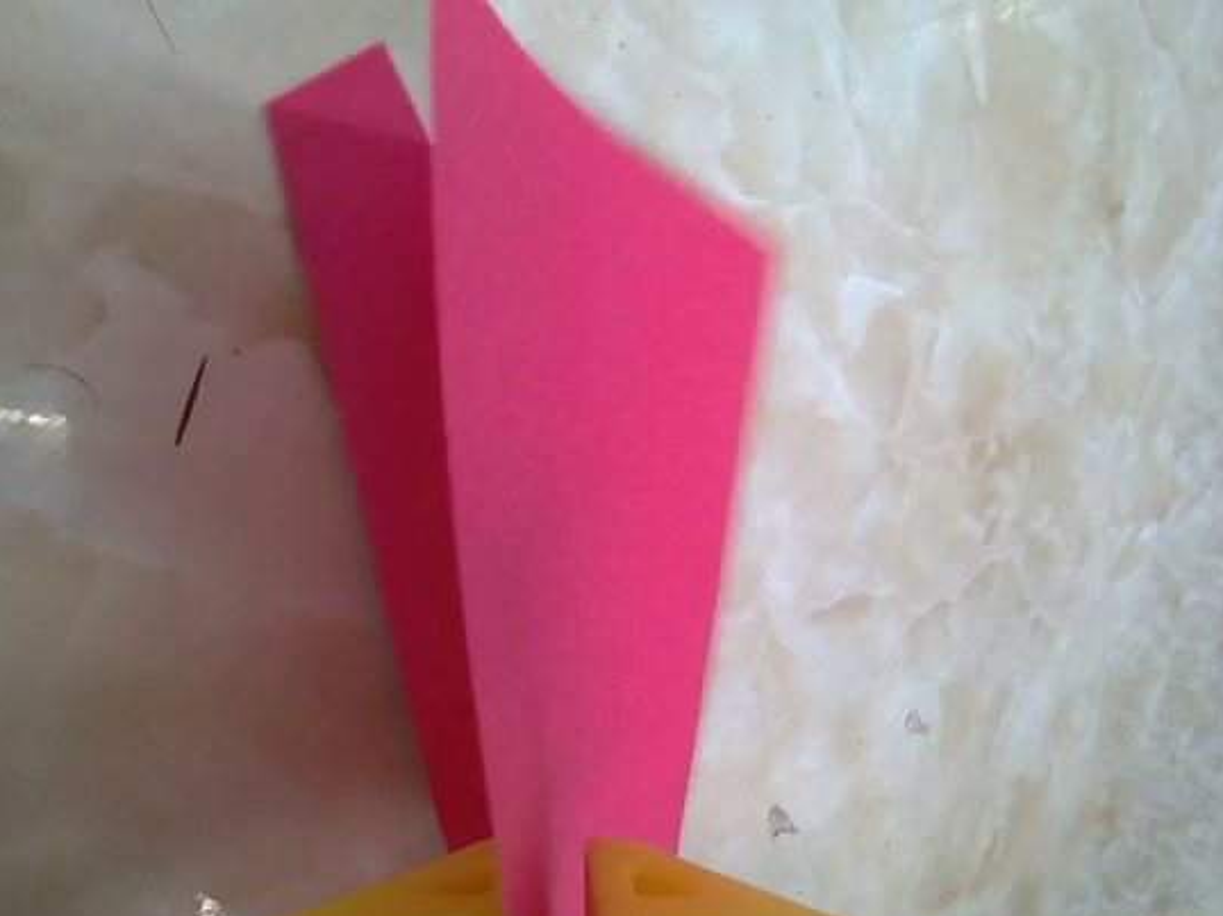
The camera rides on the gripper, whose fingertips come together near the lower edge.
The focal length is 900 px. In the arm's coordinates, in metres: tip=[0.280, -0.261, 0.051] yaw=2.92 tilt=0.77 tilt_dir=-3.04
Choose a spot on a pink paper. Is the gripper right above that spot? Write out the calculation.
Pink paper: at (598, 294)
Spot straight below the gripper: (378, 759)
Error right in the image ≈ 0.038 m
Error up in the image ≈ 0.062 m
Image right, in the arm's axes = (cos(yaw), sin(yaw)) = (cos(2.92), sin(2.92)) = (-0.976, 0.220)
Image up, in the arm's axes = (-sin(yaw), cos(yaw)) = (-0.220, -0.976)
Move = error right * image right + error up * image up = 0.038 * (-0.976, 0.220) + 0.062 * (-0.220, -0.976) = (-0.051, -0.052) m
Target = tip + move = (0.280, -0.261) + (-0.051, -0.052) = (0.229, -0.313) m
Length of the move = sqrt((-0.051)^2 + (-0.052)^2) = 0.073 m
Lined up (within 0.02 m)? 0.073 >= 0.02, so no
